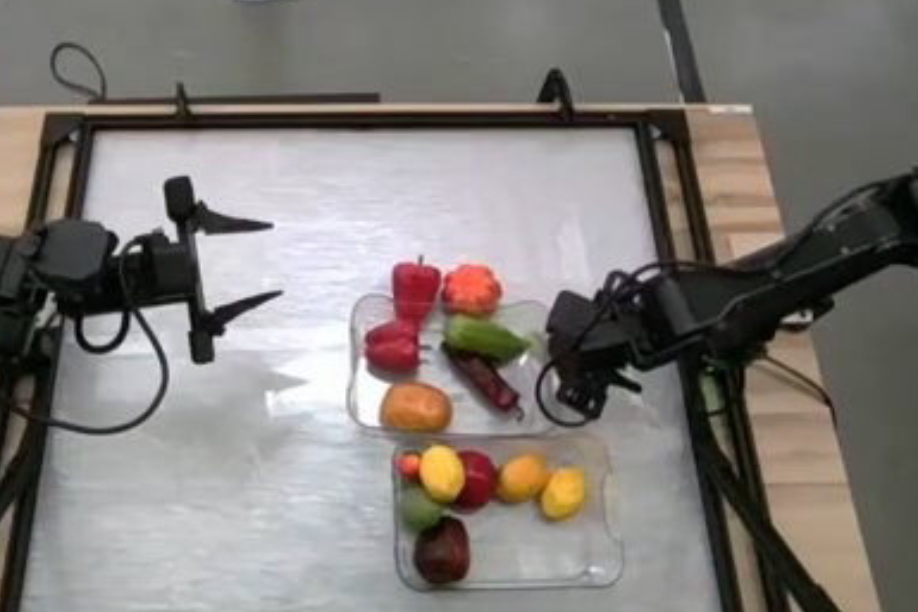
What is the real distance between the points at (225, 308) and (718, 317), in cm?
47.3
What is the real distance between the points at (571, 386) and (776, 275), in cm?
26.5
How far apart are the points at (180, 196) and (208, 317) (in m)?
0.121
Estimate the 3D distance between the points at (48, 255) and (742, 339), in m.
0.751
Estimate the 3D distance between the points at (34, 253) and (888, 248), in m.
0.748
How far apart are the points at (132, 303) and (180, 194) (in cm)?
11.4
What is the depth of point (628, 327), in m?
0.781
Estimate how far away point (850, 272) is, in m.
0.780
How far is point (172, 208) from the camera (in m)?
0.740
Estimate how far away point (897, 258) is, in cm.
70.2
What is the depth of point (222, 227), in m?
0.757
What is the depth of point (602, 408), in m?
0.883
